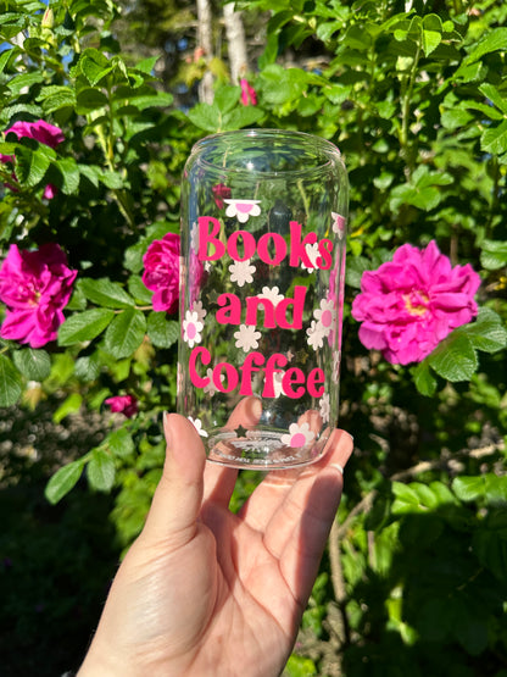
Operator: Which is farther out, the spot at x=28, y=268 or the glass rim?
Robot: the spot at x=28, y=268
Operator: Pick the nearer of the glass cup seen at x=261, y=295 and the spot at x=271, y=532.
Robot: the glass cup seen at x=261, y=295
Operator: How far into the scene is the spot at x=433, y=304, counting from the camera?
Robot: 0.342 m
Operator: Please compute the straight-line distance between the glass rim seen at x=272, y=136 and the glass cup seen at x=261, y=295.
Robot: 0.067 m
